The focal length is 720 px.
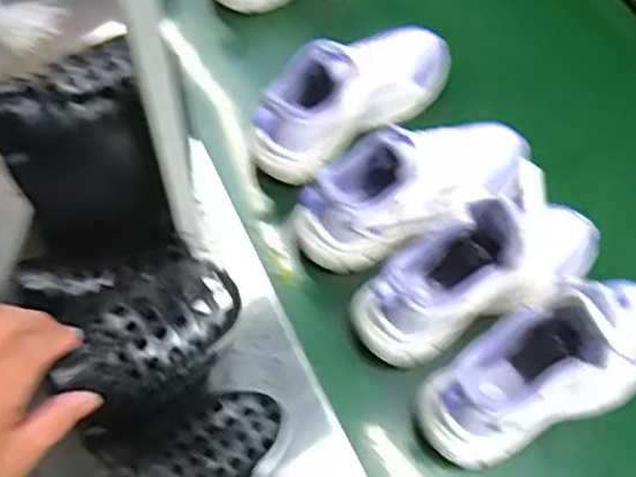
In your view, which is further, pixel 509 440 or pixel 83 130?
pixel 509 440

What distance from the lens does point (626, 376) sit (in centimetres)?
64.2

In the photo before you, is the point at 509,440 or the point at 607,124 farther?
the point at 607,124

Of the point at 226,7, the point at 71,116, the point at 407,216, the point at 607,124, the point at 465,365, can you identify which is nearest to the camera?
the point at 71,116

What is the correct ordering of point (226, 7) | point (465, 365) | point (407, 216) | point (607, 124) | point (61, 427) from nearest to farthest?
point (61, 427)
point (465, 365)
point (407, 216)
point (607, 124)
point (226, 7)

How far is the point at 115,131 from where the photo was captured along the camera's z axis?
549 millimetres

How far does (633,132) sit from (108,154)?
1.858ft

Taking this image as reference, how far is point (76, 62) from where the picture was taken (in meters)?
0.558

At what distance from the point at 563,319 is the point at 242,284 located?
295 mm

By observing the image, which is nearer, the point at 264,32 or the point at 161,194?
the point at 161,194

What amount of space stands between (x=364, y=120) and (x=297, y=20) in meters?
0.227

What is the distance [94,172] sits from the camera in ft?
1.917

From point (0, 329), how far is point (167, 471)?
0.160 metres

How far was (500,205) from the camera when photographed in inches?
23.20

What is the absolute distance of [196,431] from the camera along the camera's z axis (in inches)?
20.90

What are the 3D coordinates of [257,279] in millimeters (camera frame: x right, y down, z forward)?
(-59, 39, 697)

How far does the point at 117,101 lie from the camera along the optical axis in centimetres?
53.6

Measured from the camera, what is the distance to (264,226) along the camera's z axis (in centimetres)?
81.6

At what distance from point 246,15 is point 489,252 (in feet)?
1.533

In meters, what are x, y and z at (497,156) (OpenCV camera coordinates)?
(0.178, -0.081, 0.714)

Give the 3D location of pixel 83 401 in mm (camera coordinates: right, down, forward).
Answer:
(-140, 97, 428)

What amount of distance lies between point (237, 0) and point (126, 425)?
53.5 cm

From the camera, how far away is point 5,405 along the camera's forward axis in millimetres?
372
